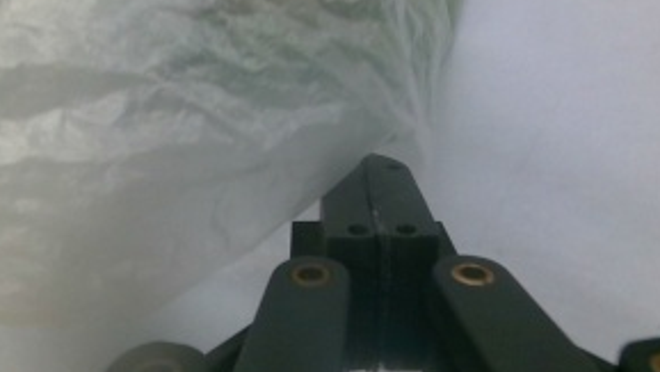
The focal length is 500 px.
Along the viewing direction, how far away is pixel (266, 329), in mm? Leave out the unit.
64
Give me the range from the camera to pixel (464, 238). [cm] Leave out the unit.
17.1
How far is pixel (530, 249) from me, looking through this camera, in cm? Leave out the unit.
16.7
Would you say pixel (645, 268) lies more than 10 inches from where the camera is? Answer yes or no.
No.
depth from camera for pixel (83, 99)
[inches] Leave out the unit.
6.5
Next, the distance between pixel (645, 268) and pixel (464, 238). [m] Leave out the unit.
0.057
